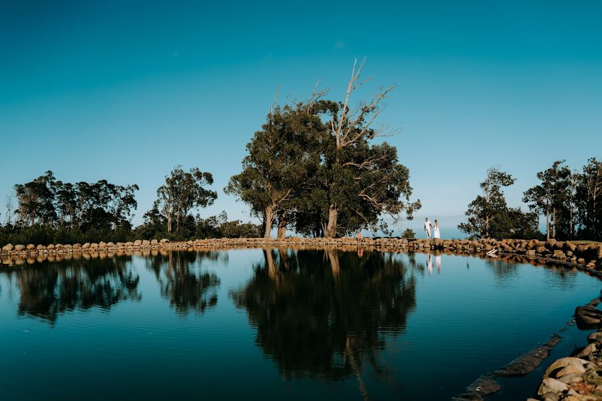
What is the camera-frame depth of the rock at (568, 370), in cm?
525.8
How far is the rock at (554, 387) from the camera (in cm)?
492.6
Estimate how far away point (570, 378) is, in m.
5.078
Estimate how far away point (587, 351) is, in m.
6.152
